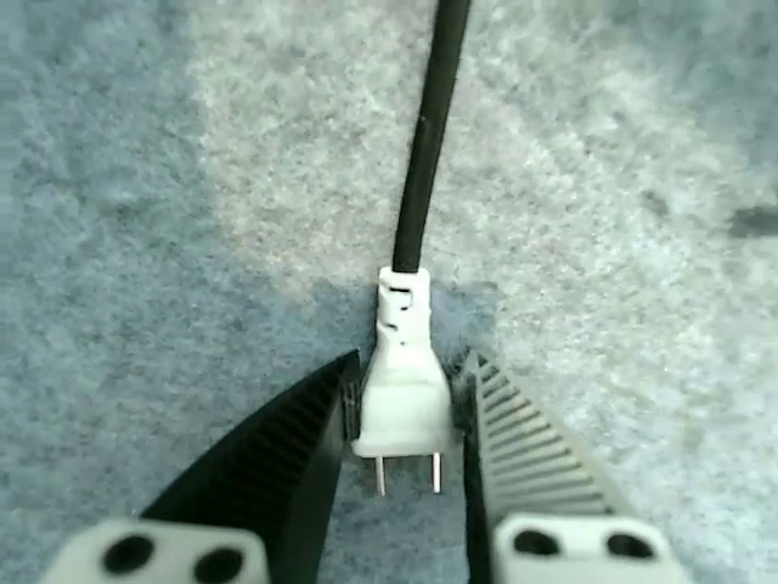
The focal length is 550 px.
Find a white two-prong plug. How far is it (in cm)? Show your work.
Pixel: (406, 396)
Endpoints: (365, 376), (449, 390)
Apparent size = √((449 - 365)² + (390 - 376)²) = 85 px
Physical size ≈ 1.7 cm
Distance from the camera = focal length × physical size / apparent size = 550 × 1.7 / 85 = 11.0 cm
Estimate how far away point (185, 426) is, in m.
0.12
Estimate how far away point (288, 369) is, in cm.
11.6
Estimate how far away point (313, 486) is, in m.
0.10
